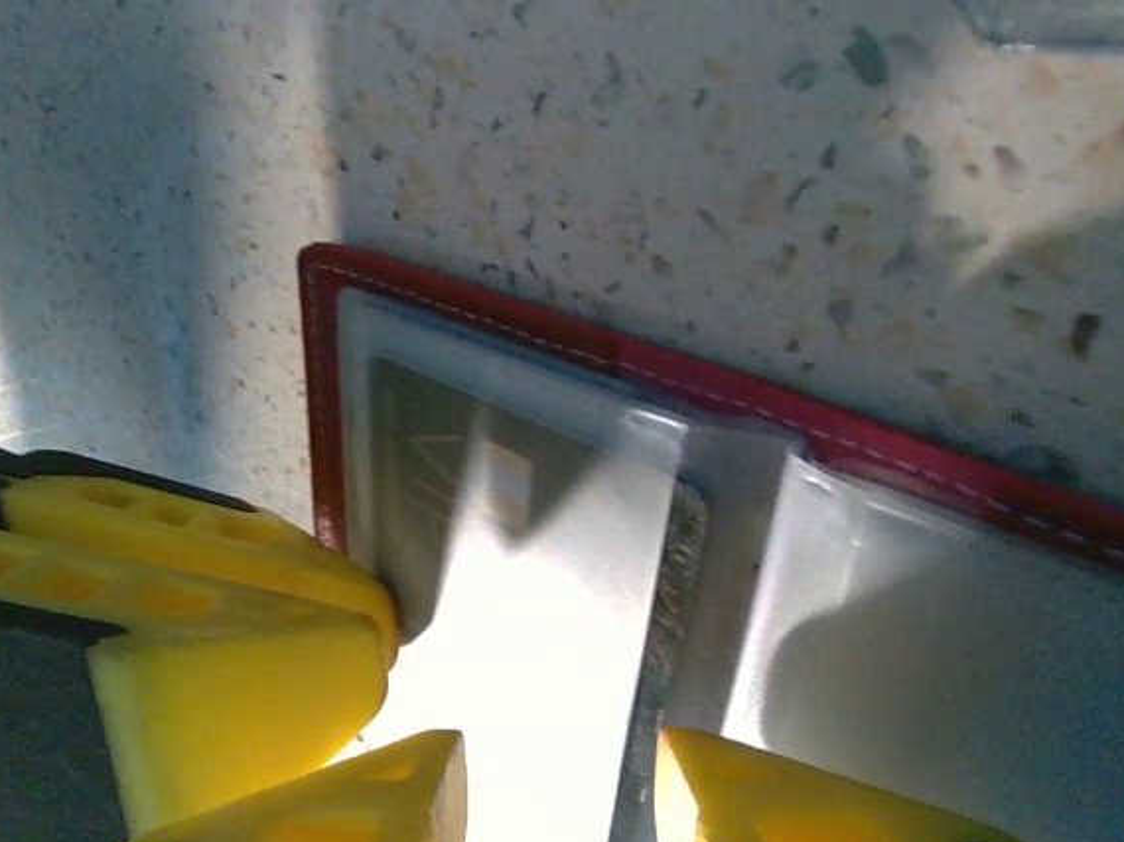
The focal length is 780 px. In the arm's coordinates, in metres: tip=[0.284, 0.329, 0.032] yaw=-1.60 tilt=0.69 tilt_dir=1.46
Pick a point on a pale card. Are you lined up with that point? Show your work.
Pale card: pixel (527, 651)
Going straight down, the gripper lands at: (625, 709)
Error right in the picture ≈ -0.017 m
Error up in the picture ≈ 0.002 m
Picture right, in the arm's axes = (cos(yaw), sin(yaw)) = (cos(-1.60), sin(-1.60)) = (-0.029, -1.000)
Picture up, in the arm's axes = (-sin(yaw), cos(yaw)) = (1.000, -0.029)
Move = error right × picture right + error up × picture up = -0.017 × (-0.029, -1.000) + 0.002 × (1.000, -0.029) = (0.002, 0.017) m
New position = tip + move = (0.284, 0.329) + (0.002, 0.017) = (0.286, 0.346) m
Distance to move = √(0.002² + 0.017²) = 0.017 m
Lined up (within 0.02 m)? 0.017 < 0.02, so yes
